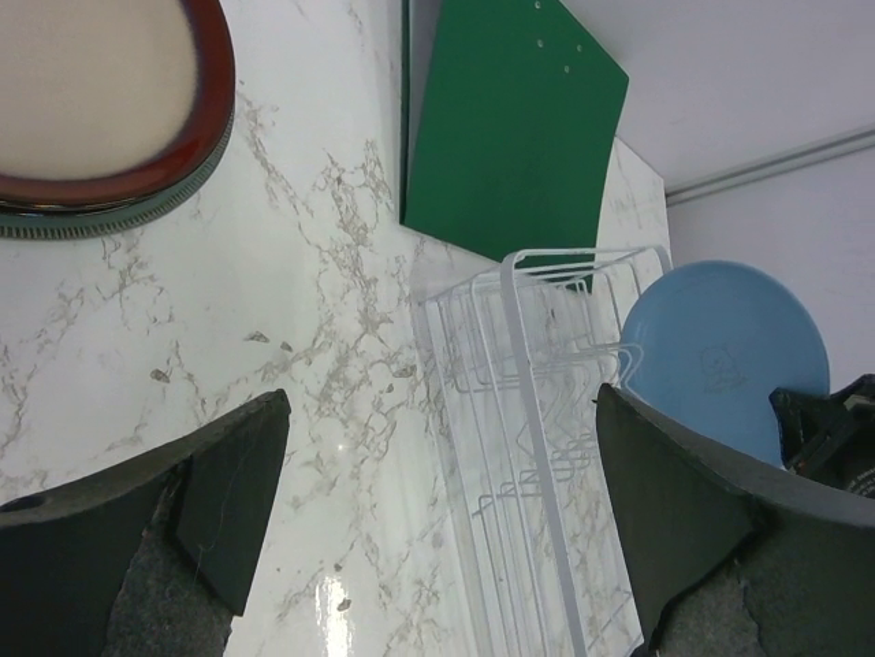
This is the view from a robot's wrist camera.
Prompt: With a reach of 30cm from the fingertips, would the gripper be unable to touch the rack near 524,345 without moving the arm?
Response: Nope

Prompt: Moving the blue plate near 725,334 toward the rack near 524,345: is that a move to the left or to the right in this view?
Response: Left

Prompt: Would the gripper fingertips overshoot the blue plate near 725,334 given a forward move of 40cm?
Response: Yep

